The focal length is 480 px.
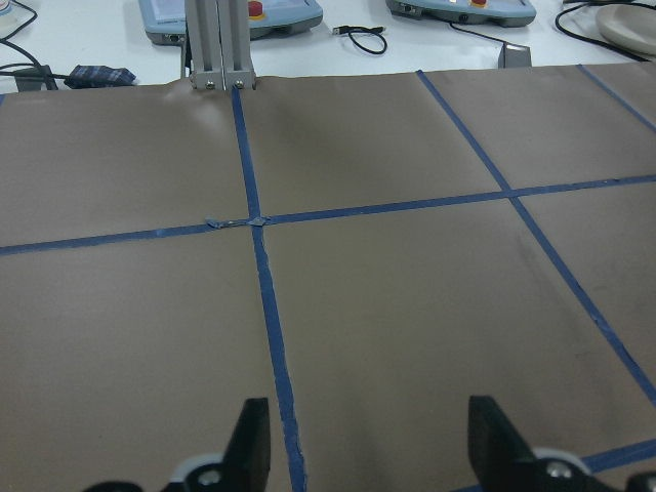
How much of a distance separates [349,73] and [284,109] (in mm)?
272

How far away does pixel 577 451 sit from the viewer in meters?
0.29

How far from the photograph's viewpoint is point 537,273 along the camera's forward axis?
38.9cm

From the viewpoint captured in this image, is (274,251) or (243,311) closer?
(243,311)

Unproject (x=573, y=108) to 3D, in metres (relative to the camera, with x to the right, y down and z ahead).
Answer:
(0.294, -0.170, 0.576)

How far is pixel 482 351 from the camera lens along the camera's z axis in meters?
0.34

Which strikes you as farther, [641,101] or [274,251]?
[641,101]

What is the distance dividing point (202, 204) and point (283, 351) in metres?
0.16

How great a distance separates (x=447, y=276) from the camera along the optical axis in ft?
1.25

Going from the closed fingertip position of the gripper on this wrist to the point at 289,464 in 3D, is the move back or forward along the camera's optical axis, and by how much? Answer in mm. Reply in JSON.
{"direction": "forward", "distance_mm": 114}

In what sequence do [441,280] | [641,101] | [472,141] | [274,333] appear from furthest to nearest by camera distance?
[641,101] → [472,141] → [441,280] → [274,333]

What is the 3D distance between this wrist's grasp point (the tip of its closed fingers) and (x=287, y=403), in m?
0.15

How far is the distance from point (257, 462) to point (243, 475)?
18mm

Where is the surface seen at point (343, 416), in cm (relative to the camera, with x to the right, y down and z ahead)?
(0.8, 10.5, 29.6)

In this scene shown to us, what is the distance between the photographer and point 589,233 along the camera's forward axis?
0.43m

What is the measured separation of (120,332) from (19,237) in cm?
13.2

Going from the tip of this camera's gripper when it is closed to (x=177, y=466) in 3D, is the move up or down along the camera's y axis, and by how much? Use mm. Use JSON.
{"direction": "down", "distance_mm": 67}

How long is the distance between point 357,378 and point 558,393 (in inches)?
5.31

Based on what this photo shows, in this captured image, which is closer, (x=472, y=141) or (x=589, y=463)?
(x=589, y=463)

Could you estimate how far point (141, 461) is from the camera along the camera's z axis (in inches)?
10.61

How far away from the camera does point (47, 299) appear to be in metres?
0.34

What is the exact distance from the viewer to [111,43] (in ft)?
2.47

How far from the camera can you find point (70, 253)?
369 millimetres

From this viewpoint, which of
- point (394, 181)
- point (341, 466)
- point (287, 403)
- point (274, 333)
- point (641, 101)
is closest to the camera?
point (341, 466)

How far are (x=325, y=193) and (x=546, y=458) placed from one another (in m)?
0.34

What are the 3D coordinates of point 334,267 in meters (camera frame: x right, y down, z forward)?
(0.003, 0.015, 0.378)

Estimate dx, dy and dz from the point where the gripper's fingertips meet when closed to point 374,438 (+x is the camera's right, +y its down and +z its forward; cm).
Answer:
(1.4, 5.8, 12.8)
